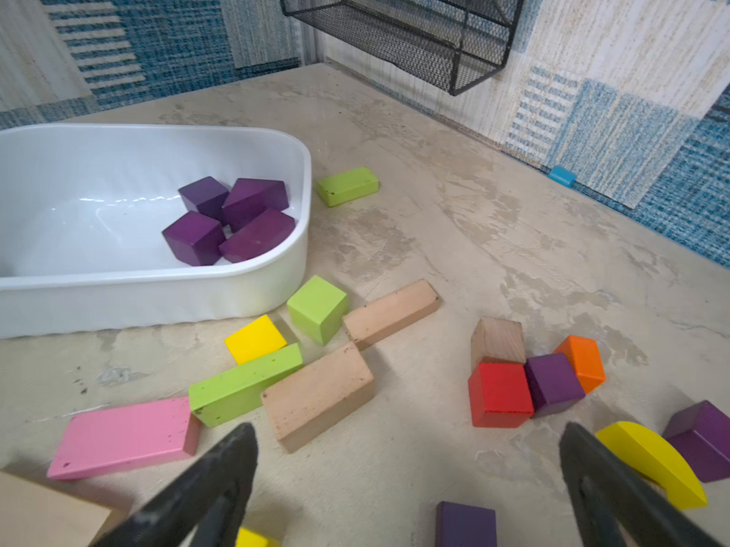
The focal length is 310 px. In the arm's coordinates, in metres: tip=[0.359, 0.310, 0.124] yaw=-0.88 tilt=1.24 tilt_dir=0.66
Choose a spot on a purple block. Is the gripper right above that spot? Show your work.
Purple block: at (465, 523)
Going straight down, the gripper lands at: (388, 513)
Error right in the image: about 0.039 m
Error up in the image: about -0.005 m
Image right, in the arm's axes = (cos(yaw), sin(yaw)) = (cos(-0.88), sin(-0.88)) = (0.637, -0.771)
Image up, in the arm's axes = (-sin(yaw), cos(yaw)) = (0.771, 0.637)
Move = error right * image right + error up * image up = 0.039 * (0.637, -0.771) + (-0.005) * (0.771, 0.637) = (0.021, -0.033) m
Goal = tip + move = (0.359, 0.310) + (0.021, -0.033) = (0.380, 0.277) m
Distance to move = sqrt(0.021^2 + (-0.033)^2) = 0.039 m
Lined up (within 0.02 m)? 0.039 >= 0.02, so no
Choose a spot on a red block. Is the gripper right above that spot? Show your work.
Red block: at (501, 403)
Going straight down, the gripper lands at: (388, 513)
Error right in the image: about 0.064 m
Error up in the image: about 0.049 m
Image right, in the arm's axes = (cos(yaw), sin(yaw)) = (cos(-0.88), sin(-0.88)) = (0.637, -0.771)
Image up, in the arm's axes = (-sin(yaw), cos(yaw)) = (0.771, 0.637)
Move = error right * image right + error up * image up = 0.064 * (0.637, -0.771) + 0.049 * (0.771, 0.637) = (0.079, -0.018) m
Goal = tip + move = (0.359, 0.310) + (0.079, -0.018) = (0.438, 0.292) m
Distance to move = sqrt(0.079^2 + (-0.018)^2) = 0.081 m
Lined up (within 0.02 m)? 0.081 >= 0.02, so no
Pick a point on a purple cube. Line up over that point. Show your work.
Purple cube: at (708, 437)
Going straight down, the gripper lands at: (388, 513)
Error right in the image: about 0.193 m
Error up in the image: about 0.037 m
Image right, in the arm's axes = (cos(yaw), sin(yaw)) = (cos(-0.88), sin(-0.88)) = (0.637, -0.771)
Image up, in the arm's axes = (-sin(yaw), cos(yaw)) = (0.771, 0.637)
Move = error right * image right + error up * image up = 0.193 * (0.637, -0.771) + 0.037 * (0.771, 0.637) = (0.151, -0.125) m
Goal = tip + move = (0.359, 0.310) + (0.151, -0.125) = (0.510, 0.185) m
Distance to move = sqrt(0.151^2 + (-0.125)^2) = 0.196 m
Already lined up (within 0.02 m)? 0.196 >= 0.02, so no
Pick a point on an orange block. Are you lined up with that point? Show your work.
Orange block: at (580, 348)
Going straight down, the gripper lands at: (388, 513)
Error right in the image: about 0.129 m
Error up in the image: about 0.088 m
Image right, in the arm's axes = (cos(yaw), sin(yaw)) = (cos(-0.88), sin(-0.88)) = (0.637, -0.771)
Image up, in the arm's axes = (-sin(yaw), cos(yaw)) = (0.771, 0.637)
Move = error right * image right + error up * image up = 0.129 * (0.637, -0.771) + 0.088 * (0.771, 0.637) = (0.150, -0.043) m
Goal = tip + move = (0.359, 0.310) + (0.150, -0.043) = (0.509, 0.267) m
Distance to move = sqrt(0.150^2 + (-0.043)^2) = 0.156 m
Lined up (within 0.02 m)? 0.156 >= 0.02, so no
